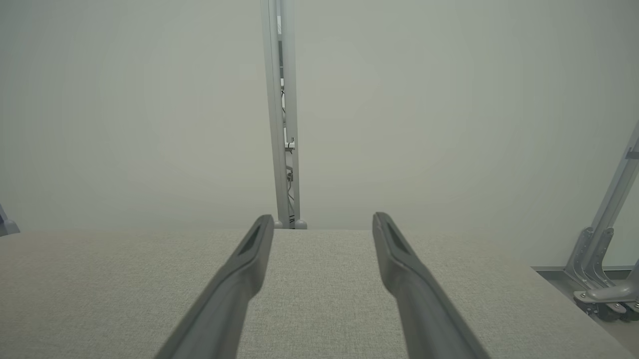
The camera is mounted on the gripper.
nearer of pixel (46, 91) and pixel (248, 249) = pixel (248, 249)
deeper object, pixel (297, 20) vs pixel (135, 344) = pixel (297, 20)
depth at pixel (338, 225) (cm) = 79.0
